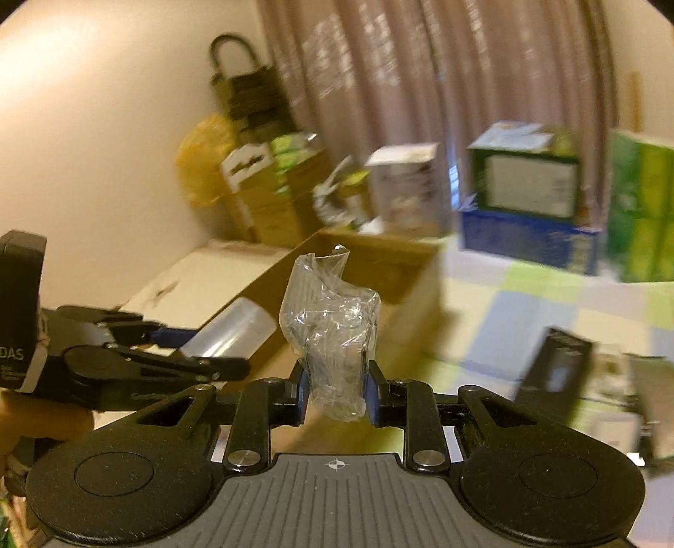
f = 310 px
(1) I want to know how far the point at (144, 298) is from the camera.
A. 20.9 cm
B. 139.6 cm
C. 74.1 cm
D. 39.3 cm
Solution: B
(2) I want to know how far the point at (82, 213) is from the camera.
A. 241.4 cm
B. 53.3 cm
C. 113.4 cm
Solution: C
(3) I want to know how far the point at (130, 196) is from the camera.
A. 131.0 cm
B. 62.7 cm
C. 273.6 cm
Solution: A
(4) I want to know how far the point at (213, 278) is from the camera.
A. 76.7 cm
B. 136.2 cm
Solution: B
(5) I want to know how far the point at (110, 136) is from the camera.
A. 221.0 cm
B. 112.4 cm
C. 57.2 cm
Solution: B
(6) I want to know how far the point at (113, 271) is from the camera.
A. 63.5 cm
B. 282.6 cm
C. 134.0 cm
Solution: C
